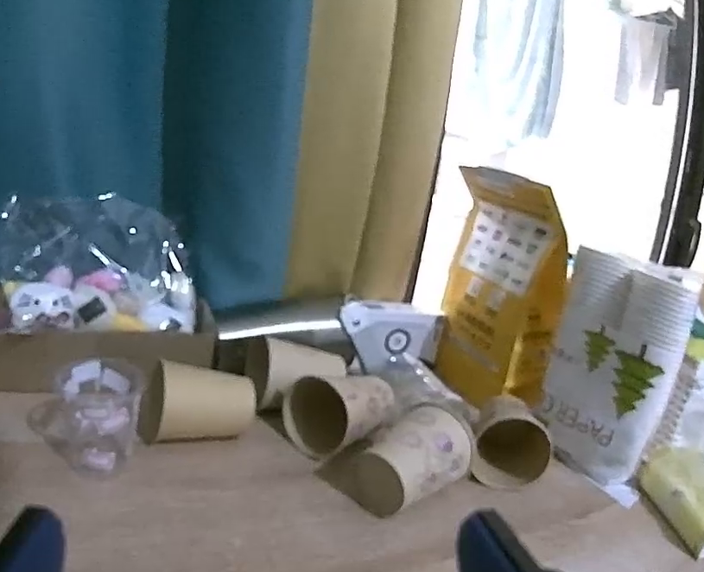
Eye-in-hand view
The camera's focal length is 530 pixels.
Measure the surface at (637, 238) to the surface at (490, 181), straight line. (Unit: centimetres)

approximately 161.2 centimeters

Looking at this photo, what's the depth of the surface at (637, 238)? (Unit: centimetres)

approximately 184.1 centimeters

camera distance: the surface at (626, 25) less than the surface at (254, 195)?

no

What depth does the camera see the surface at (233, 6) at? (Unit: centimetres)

approximately 45.2 centimeters

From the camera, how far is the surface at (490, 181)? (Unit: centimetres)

approximately 55.2 centimeters

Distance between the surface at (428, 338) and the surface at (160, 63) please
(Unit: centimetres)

approximately 44.5 centimeters

